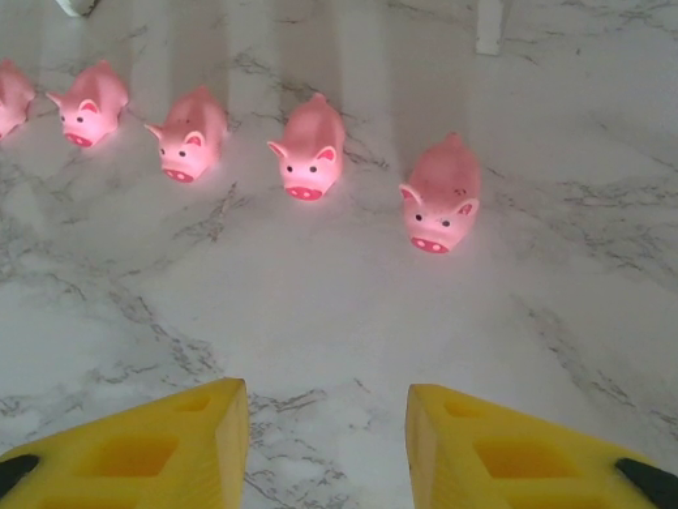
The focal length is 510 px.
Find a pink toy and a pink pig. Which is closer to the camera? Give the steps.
Pink toy: at (440, 196), depth ≈ 21.0 cm
Pink pig: at (309, 150), depth ≈ 23.5 cm
Depths: 21.0 < 23.5
Closer: pink toy
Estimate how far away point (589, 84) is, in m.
0.25
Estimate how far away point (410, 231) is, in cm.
21.9
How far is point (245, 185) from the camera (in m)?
0.27
